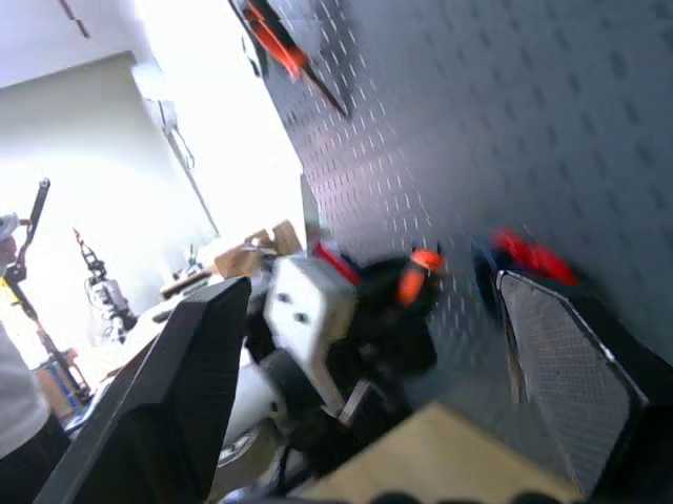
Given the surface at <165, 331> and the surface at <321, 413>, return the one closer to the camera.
The surface at <165, 331>
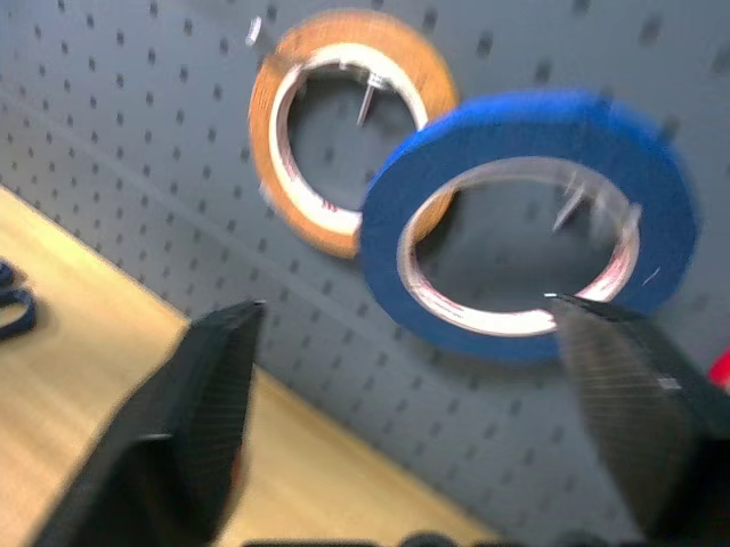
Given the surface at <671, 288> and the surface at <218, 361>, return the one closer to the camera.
The surface at <218, 361>
